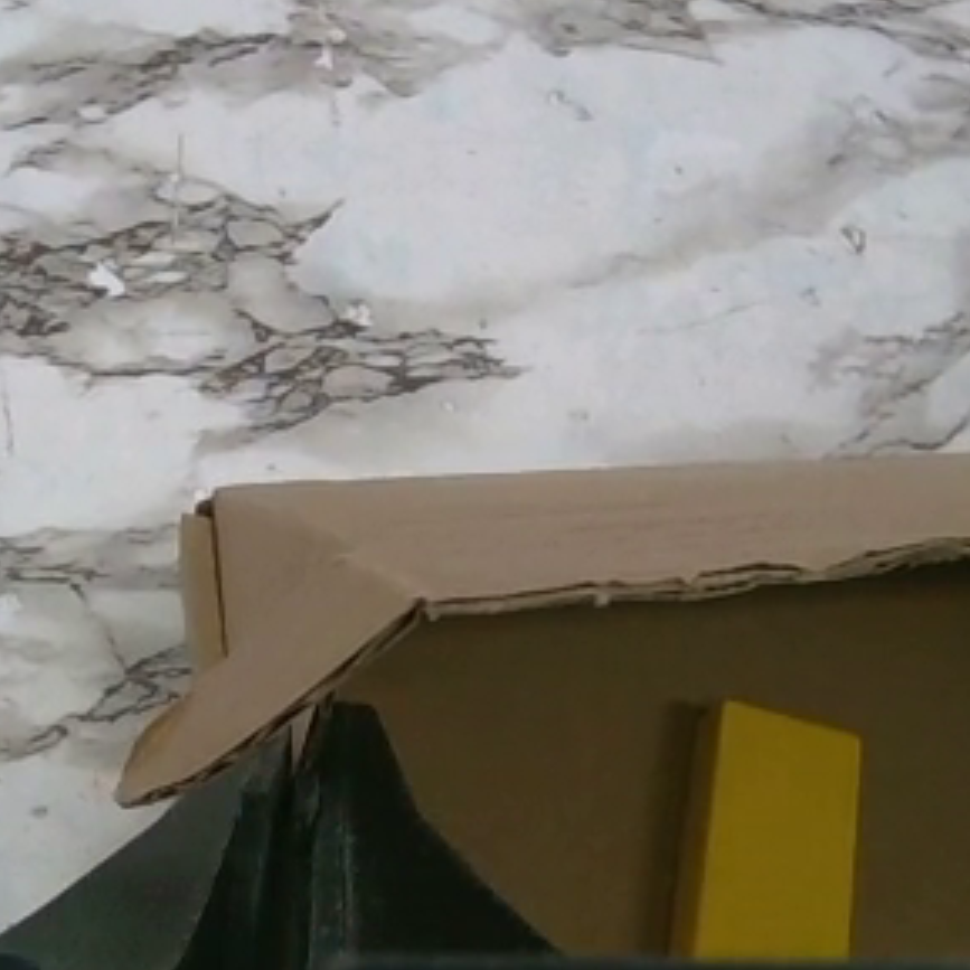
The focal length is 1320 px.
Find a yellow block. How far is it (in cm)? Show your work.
Location: (773, 820)
Opposite edges: (686, 828), (853, 838)
Size in the image = √((853 - 686)² + (838 - 828)²) = 167 px
True size ≈ 3.1 cm
Distance = focal length × true size / size in the image = 1320 × 3.1 / 167 = 24.5 cm
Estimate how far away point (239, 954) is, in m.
0.082
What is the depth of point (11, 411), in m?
0.268
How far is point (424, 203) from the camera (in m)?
0.309
